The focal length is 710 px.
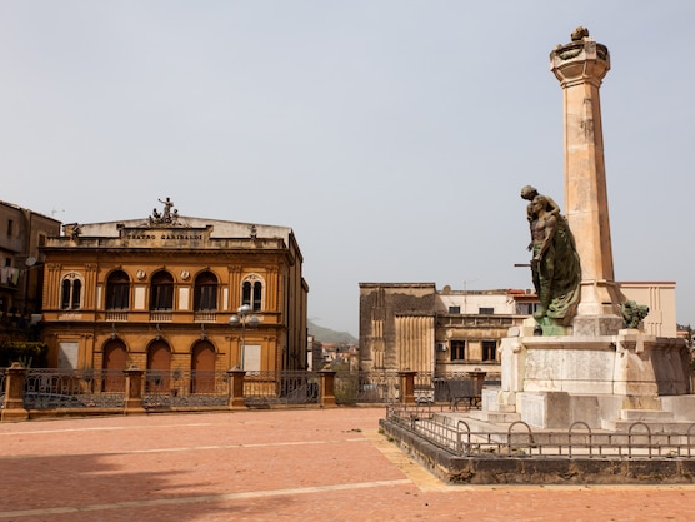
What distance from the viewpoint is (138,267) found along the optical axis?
42.0 meters

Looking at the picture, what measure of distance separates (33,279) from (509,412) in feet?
151

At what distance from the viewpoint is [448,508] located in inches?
323

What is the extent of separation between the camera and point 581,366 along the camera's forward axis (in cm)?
1236

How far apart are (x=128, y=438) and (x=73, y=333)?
27979 mm

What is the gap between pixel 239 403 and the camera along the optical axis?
82.3ft

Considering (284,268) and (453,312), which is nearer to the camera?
(284,268)

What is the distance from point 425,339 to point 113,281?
19612 mm

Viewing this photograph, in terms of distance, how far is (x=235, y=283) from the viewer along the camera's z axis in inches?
1626

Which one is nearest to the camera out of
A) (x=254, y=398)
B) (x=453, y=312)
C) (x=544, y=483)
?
(x=544, y=483)

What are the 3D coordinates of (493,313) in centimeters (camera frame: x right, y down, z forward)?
(1047, 378, 5081)

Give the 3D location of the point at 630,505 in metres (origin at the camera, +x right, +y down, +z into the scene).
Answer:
(3.35, 2.89, 8.37)

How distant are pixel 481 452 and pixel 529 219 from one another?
5.37 m

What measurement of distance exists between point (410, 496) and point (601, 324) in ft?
18.5

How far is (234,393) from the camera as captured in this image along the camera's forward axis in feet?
82.6

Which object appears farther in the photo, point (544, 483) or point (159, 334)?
point (159, 334)

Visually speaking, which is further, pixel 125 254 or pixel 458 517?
pixel 125 254

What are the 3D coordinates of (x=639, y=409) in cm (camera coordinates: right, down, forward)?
(480, 245, 1162)

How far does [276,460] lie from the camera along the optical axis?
12265 millimetres

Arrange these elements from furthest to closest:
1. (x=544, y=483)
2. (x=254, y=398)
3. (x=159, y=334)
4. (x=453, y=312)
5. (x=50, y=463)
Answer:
(x=453, y=312) → (x=159, y=334) → (x=254, y=398) → (x=50, y=463) → (x=544, y=483)

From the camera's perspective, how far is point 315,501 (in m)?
8.68

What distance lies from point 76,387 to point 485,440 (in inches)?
1242

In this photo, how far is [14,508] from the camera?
837cm
